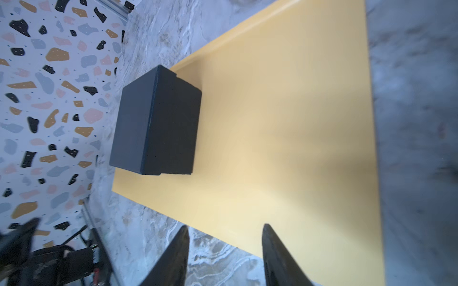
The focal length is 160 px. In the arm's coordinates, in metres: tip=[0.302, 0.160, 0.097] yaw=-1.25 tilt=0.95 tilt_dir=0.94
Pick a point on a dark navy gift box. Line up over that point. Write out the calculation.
Dark navy gift box: pixel (153, 121)
Where the gripper would land: (278, 216)
Offset right in the picture ≈ -0.119 m
Offset up in the picture ≈ 0.098 m
Picture right, in the arm's axes = (cos(yaw), sin(yaw)) = (cos(-1.25), sin(-1.25)) = (0.315, -0.949)
Picture up, in the arm's axes = (-sin(yaw), cos(yaw)) = (0.949, 0.315)
Move = offset right × picture right + offset up × picture up = -0.119 × (0.315, -0.949) + 0.098 × (0.949, 0.315) = (0.056, 0.144) m
Target = tip + move = (0.302, 0.160) + (0.056, 0.144) = (0.358, 0.304) m
Distance to move = √(0.056² + 0.144²) = 0.155 m
Lined up to begin with (within 0.02 m)? 0.155 ≥ 0.02, so no
